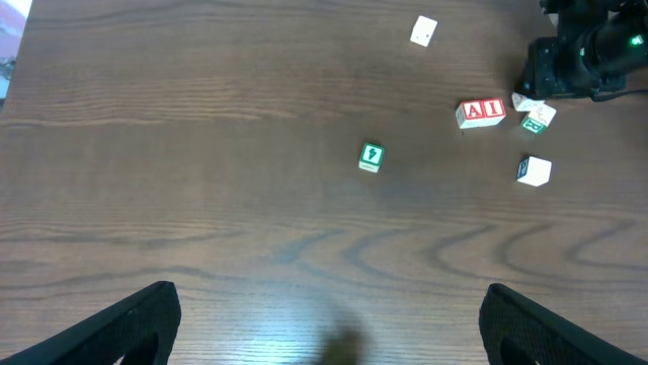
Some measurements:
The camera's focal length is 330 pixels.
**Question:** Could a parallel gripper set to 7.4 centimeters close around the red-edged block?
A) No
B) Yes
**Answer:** B

